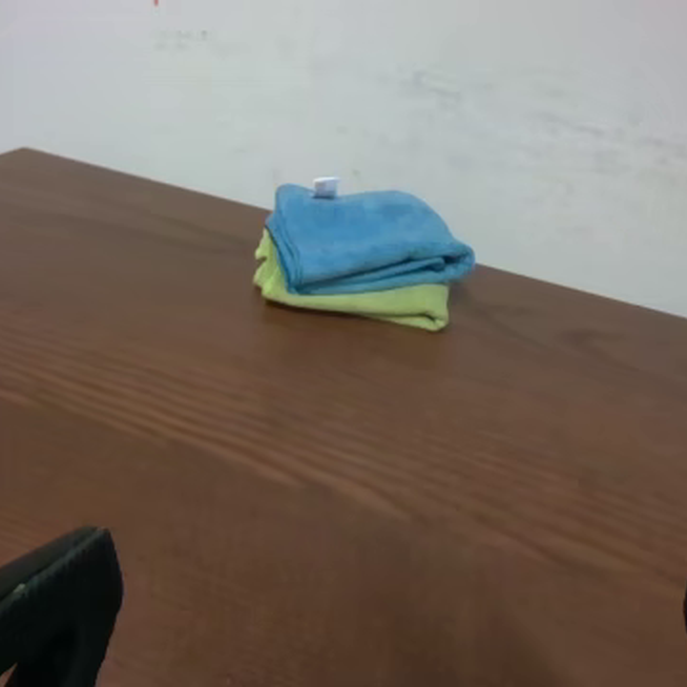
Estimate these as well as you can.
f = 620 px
- the cloth @ (363, 241) lateral offset from jaws (cm; use signs: + is left): +3.0
- the cloth @ (363, 241) axial distance ahead of gripper (cm): 40.3
